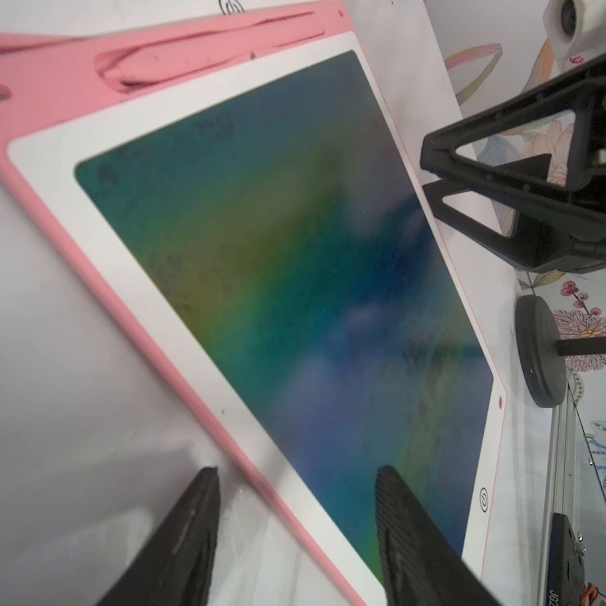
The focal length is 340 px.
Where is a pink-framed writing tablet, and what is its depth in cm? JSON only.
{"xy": [49, 108], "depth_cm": 8.2}
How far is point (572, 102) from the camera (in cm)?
14.9
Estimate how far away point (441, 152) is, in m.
0.18
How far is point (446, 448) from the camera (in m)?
0.20
